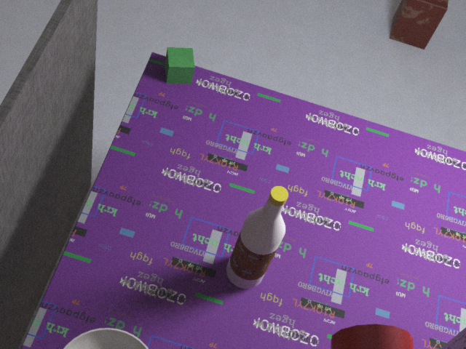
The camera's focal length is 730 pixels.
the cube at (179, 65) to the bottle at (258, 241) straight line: 0.54m.
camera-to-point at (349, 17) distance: 2.97m.
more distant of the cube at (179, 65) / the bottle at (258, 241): The cube.
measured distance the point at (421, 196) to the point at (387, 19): 1.52m.
